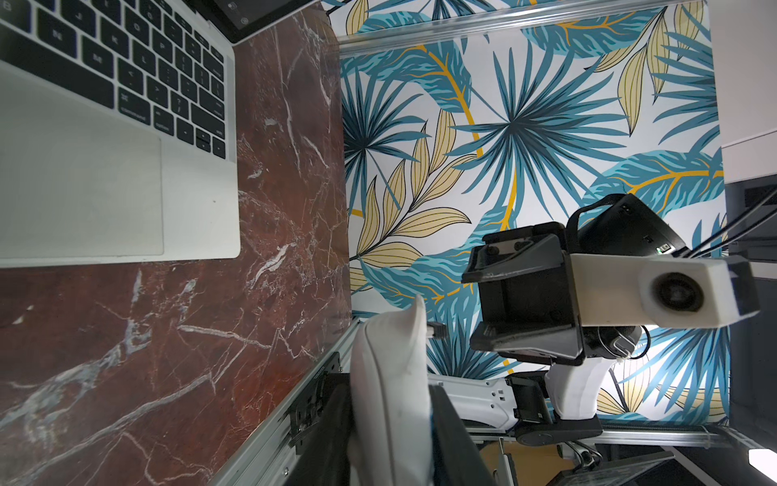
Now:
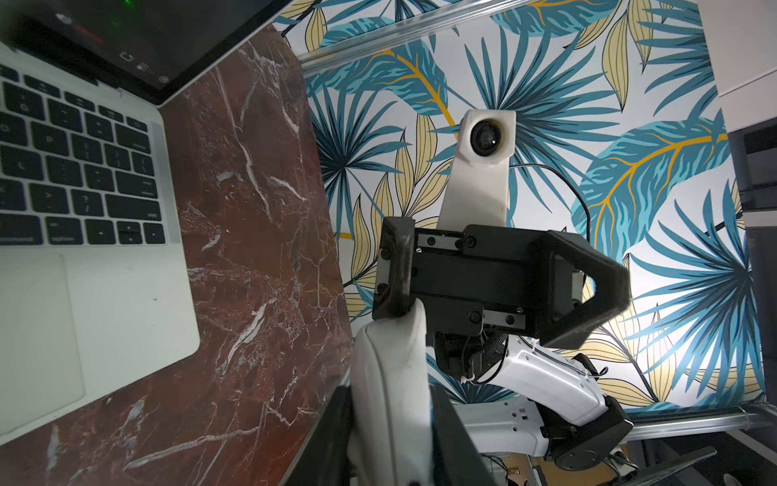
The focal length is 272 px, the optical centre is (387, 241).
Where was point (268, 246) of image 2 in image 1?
[295, 196]
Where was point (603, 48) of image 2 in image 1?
[620, 75]
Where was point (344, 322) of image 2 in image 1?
[346, 292]
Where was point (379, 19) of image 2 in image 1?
[418, 15]
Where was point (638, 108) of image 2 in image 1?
[645, 135]
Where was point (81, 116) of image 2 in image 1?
[182, 34]
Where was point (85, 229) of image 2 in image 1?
[176, 125]
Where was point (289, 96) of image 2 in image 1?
[326, 70]
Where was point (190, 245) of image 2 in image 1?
[240, 170]
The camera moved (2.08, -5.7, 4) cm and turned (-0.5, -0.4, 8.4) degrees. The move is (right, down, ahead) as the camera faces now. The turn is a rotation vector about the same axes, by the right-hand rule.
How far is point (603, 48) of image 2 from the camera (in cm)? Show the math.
Match in image 1: (620, 75)
Lens distortion: small, but non-square pixels can throw off triangulation
Depth ≈ 65.0 cm
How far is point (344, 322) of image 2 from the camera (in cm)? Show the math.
Match in image 1: (346, 292)
Lens distortion: small
Corrected for the turn = (346, 292) rotated by (0.5, 0.4, -8.4) degrees = (356, 295)
Parallax in y = 295 − 322 = -27 px
Pixels from centre = 295 − 241 = 54 px
Depth = (focal length × move down − pixels from centre × move ahead) / parallax = (272 × (-5.7) − 54 × 4) / (-27) = (-1550.4 − 216) / (-27) = -1766.4 / (-27) = 65.4 cm
